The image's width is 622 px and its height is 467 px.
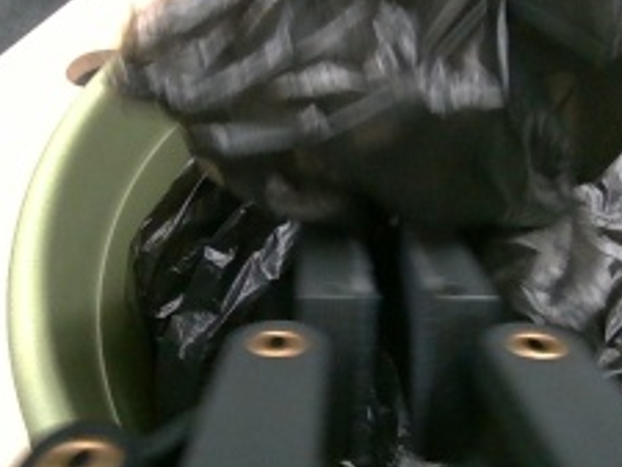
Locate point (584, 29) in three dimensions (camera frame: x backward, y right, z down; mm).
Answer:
(-82, 38, -29)

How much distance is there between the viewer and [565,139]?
0.092 m

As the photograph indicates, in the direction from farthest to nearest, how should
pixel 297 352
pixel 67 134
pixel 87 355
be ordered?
pixel 67 134 > pixel 87 355 > pixel 297 352

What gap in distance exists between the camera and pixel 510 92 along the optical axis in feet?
0.273

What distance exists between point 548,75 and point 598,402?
47mm

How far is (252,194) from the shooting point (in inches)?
3.67

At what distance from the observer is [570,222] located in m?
0.111

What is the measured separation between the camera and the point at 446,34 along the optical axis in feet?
0.265

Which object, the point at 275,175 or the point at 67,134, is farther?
the point at 67,134

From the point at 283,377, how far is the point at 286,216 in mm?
35

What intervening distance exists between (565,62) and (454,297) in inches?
1.48

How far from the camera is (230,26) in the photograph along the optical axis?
0.290 feet

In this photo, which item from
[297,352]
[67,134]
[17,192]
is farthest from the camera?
[17,192]

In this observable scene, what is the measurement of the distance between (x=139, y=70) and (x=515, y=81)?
56 mm

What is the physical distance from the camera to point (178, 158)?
0.198m

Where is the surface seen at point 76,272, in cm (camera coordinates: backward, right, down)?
(-14.4, -5.6, 0.9)

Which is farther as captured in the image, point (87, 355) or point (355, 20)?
point (87, 355)

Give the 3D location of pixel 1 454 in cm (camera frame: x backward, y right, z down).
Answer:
(-30.3, -15.4, 11.0)

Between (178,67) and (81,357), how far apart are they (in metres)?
0.067

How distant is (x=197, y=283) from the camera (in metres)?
0.125

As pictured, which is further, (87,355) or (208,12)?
(87,355)

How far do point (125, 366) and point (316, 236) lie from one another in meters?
0.074

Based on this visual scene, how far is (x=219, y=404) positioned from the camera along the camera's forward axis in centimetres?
6.2
